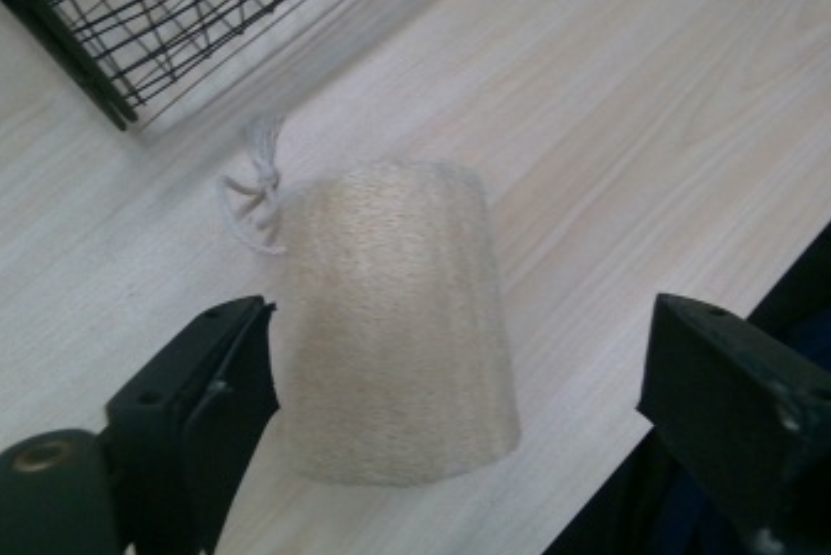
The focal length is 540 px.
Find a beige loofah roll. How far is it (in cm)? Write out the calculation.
Location: (393, 361)
Edge pixels: (364, 168), (408, 483)
Apparent span = sqrt((408 - 364)**2 + (483 - 168)**2) = 318 px
Actual span ~ 7.7 cm
Distance from the camera = focal length * actual span / apparent span = 540 * 7.7 / 318 = 13.1 cm
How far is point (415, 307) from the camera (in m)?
0.129
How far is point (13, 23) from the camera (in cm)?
16.5
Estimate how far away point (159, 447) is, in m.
0.065
